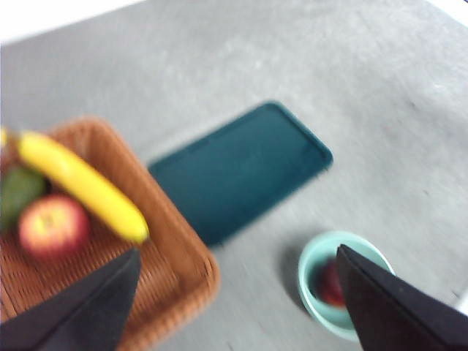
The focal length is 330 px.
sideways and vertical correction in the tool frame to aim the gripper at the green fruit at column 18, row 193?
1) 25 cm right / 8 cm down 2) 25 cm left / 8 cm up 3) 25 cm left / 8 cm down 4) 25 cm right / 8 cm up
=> 3
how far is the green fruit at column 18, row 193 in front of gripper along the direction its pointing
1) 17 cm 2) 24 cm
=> 2
